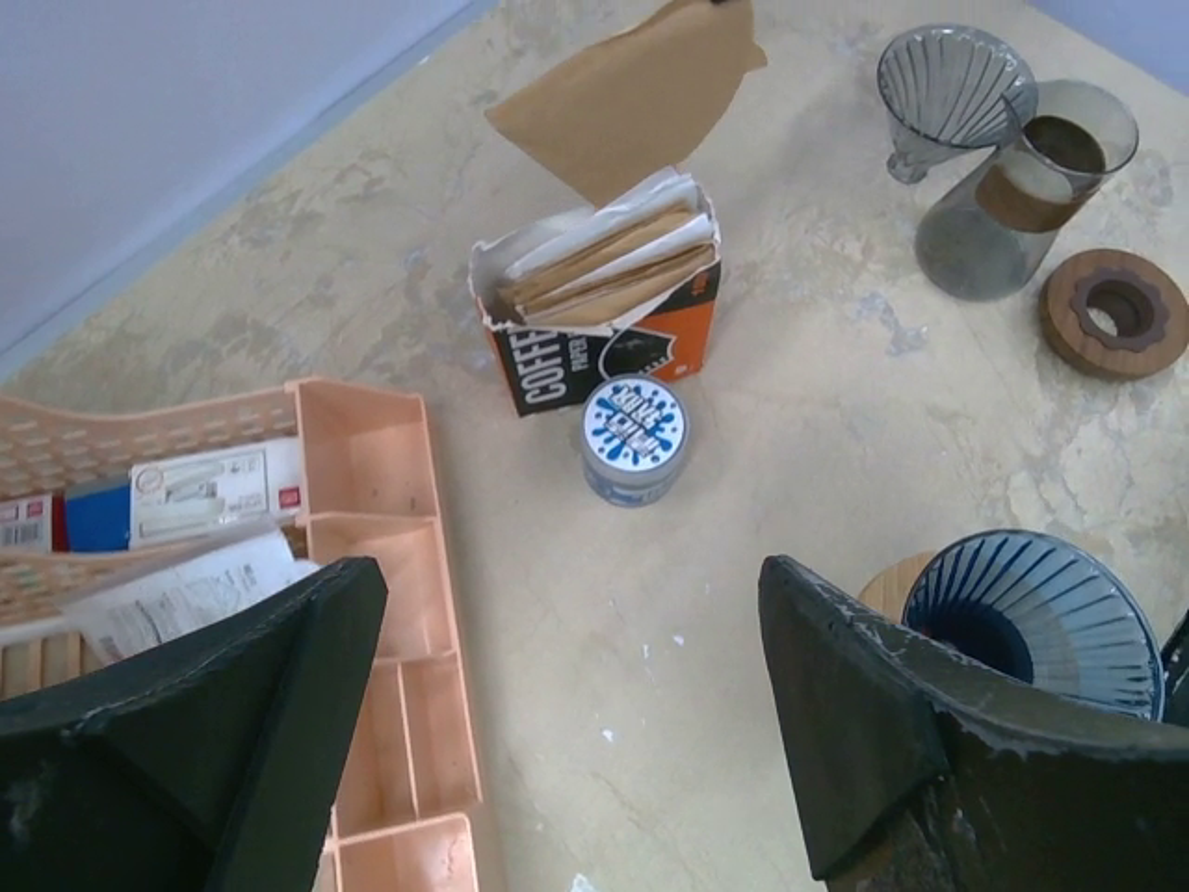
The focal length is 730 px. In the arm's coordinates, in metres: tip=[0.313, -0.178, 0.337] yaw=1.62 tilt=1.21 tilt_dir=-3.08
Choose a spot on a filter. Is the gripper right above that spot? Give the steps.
Filter: pixel (1017, 599)
Where the gripper would land: (598, 682)
Error right in the picture ≈ 0.180 m
Error up in the picture ≈ 0.022 m
Picture right, in the arm's axes = (cos(yaw), sin(yaw)) = (cos(1.62), sin(1.62)) = (-0.049, 0.999)
Picture up, in the arm's axes = (-sin(yaw), cos(yaw)) = (-0.999, -0.049)
Move = error right · picture right + error up · picture up = 0.180 · (-0.049, 0.999) + 0.022 · (-0.999, -0.049) = (-0.031, 0.179) m
Target = tip + move = (0.313, -0.178) + (-0.031, 0.179) = (0.282, 0.001) m
Length of the move = √((-0.031)² + 0.179²) = 0.182 m
Lined up (within 0.02 m)? 0.182 ≥ 0.02, so no
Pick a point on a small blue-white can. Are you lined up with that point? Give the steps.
Small blue-white can: pixel (634, 419)
Where the gripper would land: (598, 682)
Error right in the picture ≈ 0.022 m
Error up in the picture ≈ 0.144 m
Picture right, in the arm's axes = (cos(yaw), sin(yaw)) = (cos(1.62), sin(1.62)) = (-0.049, 0.999)
Picture up, in the arm's axes = (-sin(yaw), cos(yaw)) = (-0.999, -0.049)
Move = error right · picture right + error up · picture up = 0.022 · (-0.049, 0.999) + 0.144 · (-0.999, -0.049) = (-0.145, 0.015) m
Target = tip + move = (0.313, -0.178) + (-0.145, 0.015) = (0.168, -0.163) m
Length of the move = √((-0.145)² + 0.015²) = 0.146 m
Lined up (within 0.02 m)? 0.146 ≥ 0.02, so no
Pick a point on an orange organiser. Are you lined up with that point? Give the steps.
Orange organiser: pixel (411, 818)
Where the gripper would land: (598, 682)
Error right in the picture ≈ -0.092 m
Error up in the picture ≈ -0.071 m
Picture right, in the arm's axes = (cos(yaw), sin(yaw)) = (cos(1.62), sin(1.62)) = (-0.049, 0.999)
Picture up, in the arm's axes = (-sin(yaw), cos(yaw)) = (-0.999, -0.049)
Move = error right · picture right + error up · picture up = -0.092 · (-0.049, 0.999) + (-0.071) · (-0.999, -0.049) = (0.075, -0.088) m
Target = tip + move = (0.313, -0.178) + (0.075, -0.088) = (0.388, -0.266) m
Length of the move = √(0.075² + (-0.088)²) = 0.116 m
Lined up (within 0.02 m)? 0.116 ≥ 0.02, so no
